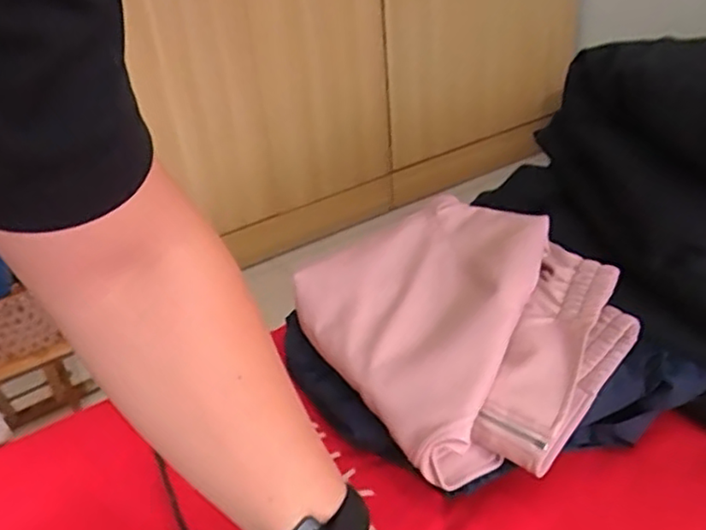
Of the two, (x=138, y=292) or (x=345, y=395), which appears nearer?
(x=138, y=292)

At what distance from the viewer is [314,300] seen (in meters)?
0.691

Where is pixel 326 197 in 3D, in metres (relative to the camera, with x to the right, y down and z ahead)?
(-0.067, -0.173, 1.700)

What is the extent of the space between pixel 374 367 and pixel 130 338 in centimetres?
32.6

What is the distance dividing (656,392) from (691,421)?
0.281ft

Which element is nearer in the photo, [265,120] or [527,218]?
[527,218]

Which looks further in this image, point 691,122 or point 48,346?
point 48,346

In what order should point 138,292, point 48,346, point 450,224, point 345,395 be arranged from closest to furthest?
point 138,292, point 345,395, point 450,224, point 48,346

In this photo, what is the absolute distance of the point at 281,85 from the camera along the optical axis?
1538 millimetres

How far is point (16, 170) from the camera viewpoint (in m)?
0.260

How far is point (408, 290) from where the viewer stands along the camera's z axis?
26.55 inches

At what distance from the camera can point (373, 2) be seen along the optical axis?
1566 mm

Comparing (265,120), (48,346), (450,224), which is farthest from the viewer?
(265,120)

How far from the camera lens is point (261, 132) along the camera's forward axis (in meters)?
1.531

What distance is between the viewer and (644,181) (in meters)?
0.712

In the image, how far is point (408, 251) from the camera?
72.6 centimetres

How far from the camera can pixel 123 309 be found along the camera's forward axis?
13.37 inches

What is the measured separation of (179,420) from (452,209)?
1.629 ft

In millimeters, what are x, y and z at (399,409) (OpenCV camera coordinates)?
(43, 133, 606)

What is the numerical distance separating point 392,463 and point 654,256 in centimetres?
37.7

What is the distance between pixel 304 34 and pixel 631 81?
99.5 centimetres

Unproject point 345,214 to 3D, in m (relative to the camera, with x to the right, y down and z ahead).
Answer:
(-0.019, -0.134, 1.729)

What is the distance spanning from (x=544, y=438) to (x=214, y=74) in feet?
3.737
